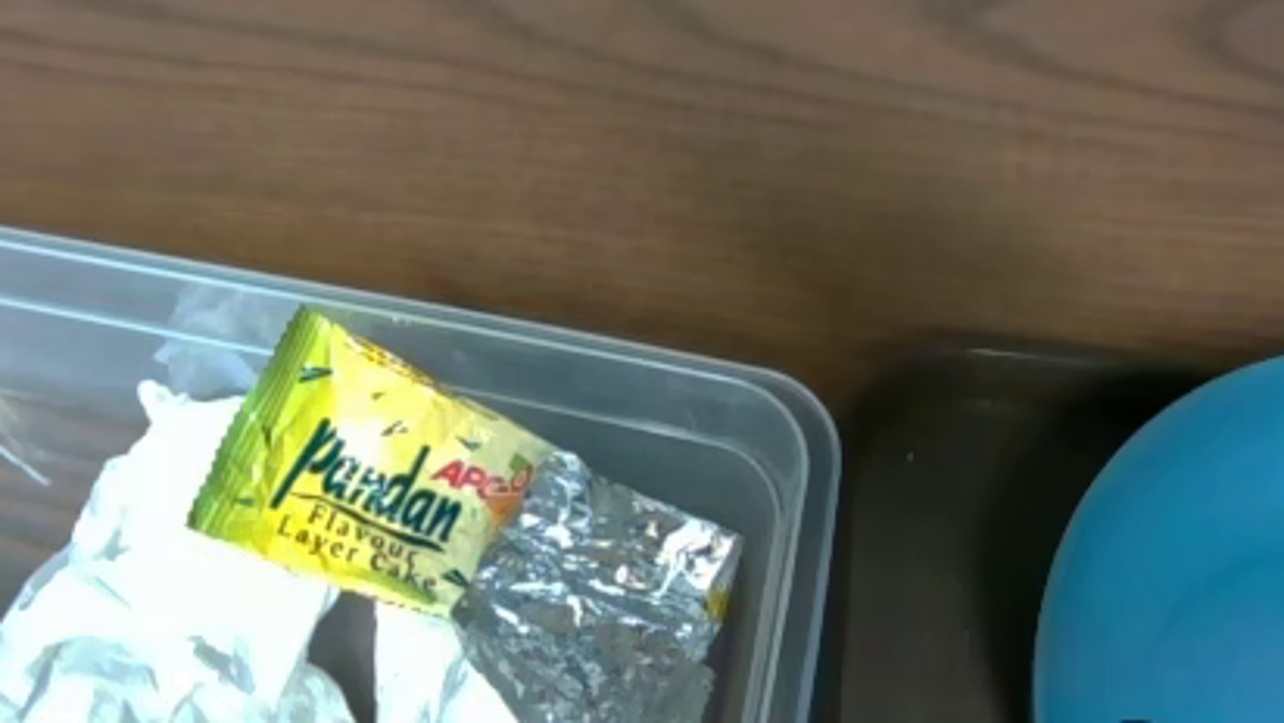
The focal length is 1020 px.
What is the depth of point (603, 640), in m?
0.235
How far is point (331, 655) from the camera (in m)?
0.297
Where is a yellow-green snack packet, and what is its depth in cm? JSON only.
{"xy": [366, 484], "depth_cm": 24.1}
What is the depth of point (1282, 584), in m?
0.288
